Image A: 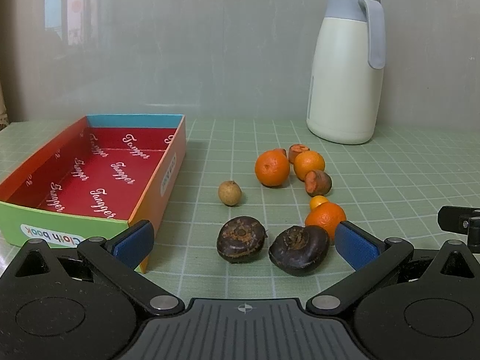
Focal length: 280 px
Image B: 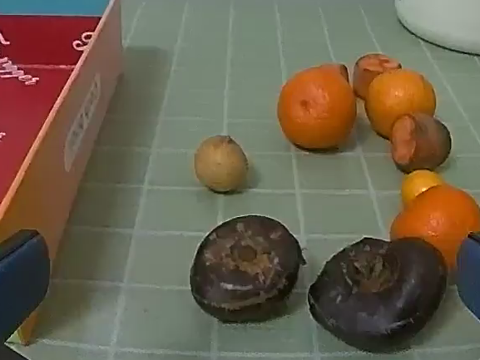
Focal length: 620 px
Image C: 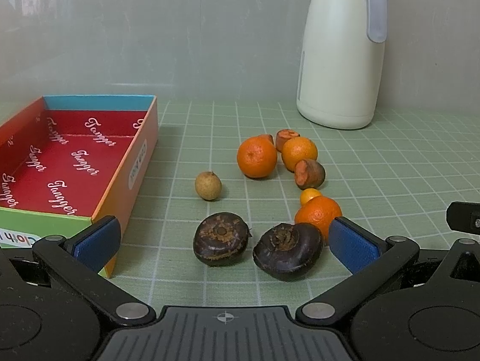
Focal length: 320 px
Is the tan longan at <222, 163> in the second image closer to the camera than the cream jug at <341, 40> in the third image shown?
yes
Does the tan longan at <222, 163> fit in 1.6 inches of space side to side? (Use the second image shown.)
yes
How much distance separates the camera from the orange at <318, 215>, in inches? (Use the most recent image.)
about 9.1 inches
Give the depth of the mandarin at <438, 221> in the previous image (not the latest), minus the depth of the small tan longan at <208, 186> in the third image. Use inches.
-2.2 inches
